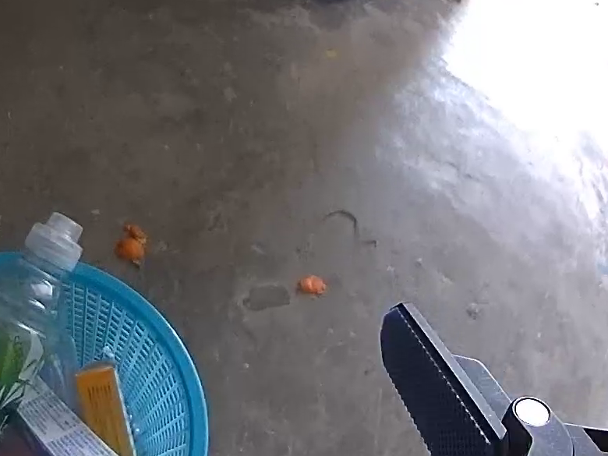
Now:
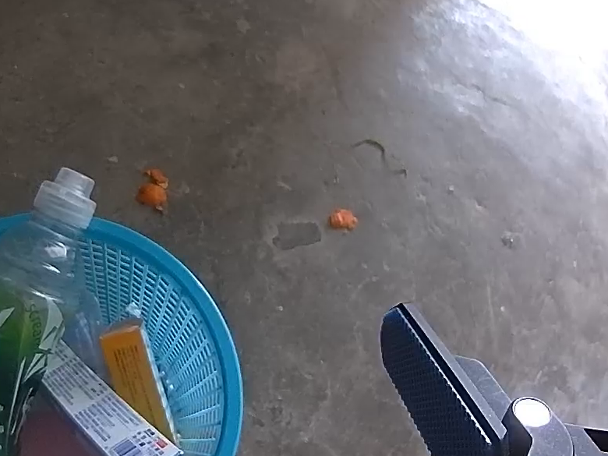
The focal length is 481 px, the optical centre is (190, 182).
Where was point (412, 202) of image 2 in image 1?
[380, 272]
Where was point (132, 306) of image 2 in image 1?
[107, 349]
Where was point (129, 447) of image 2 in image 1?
out of view
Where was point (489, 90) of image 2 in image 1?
[464, 167]
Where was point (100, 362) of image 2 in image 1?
[72, 398]
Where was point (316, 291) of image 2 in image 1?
[282, 351]
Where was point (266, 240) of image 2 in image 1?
[236, 301]
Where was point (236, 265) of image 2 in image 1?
[206, 322]
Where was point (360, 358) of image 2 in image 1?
[322, 419]
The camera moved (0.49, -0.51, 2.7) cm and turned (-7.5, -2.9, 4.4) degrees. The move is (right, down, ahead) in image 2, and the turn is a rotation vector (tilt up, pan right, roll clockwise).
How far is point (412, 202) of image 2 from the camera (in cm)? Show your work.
In image 1: (380, 272)
Lens distortion: too large to triangulate
Depth by eye: about 63.3 cm
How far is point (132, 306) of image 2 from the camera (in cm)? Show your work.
In image 1: (107, 349)
Lens distortion: too large to triangulate
Depth by eye: about 37.0 cm
